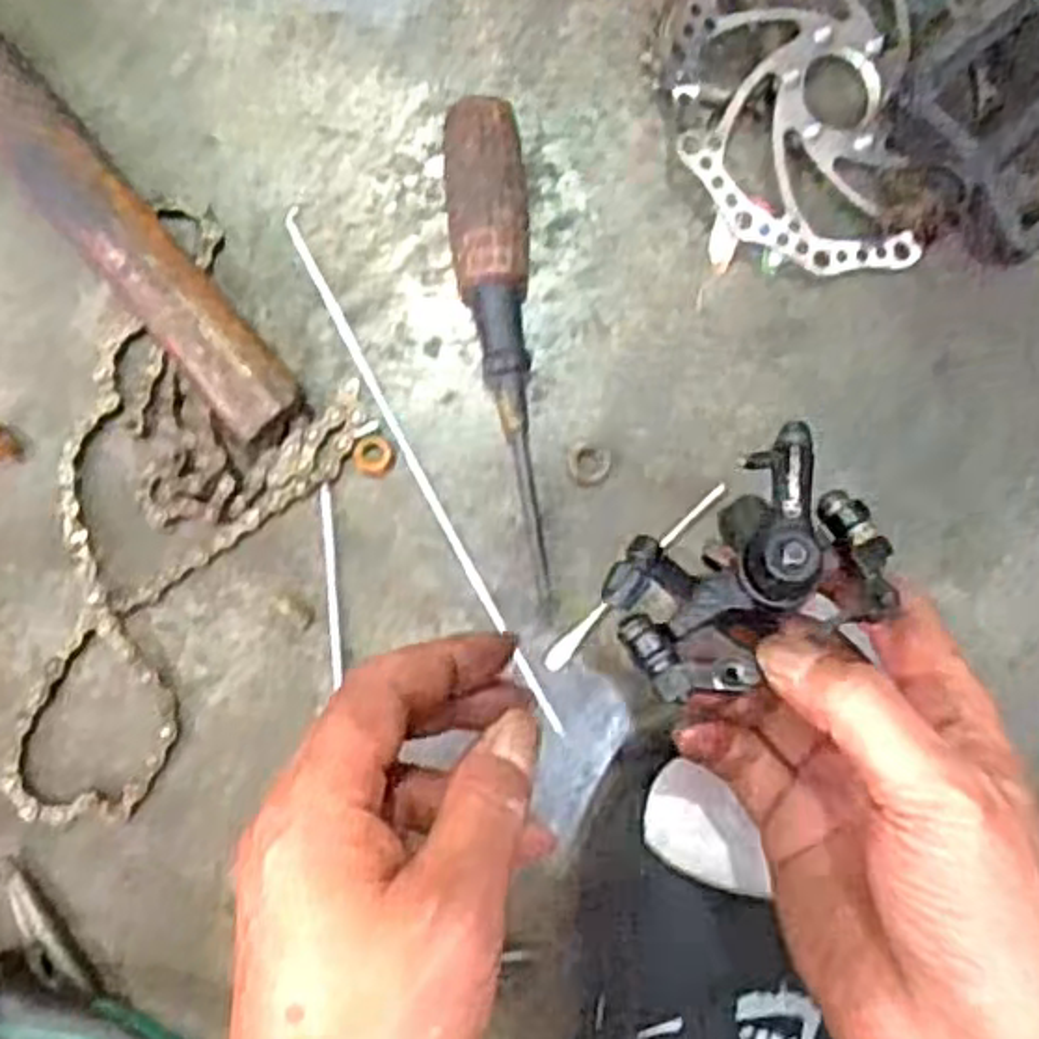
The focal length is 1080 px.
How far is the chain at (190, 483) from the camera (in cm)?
44.1
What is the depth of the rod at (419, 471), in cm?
45.5
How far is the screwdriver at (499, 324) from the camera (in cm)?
44.3
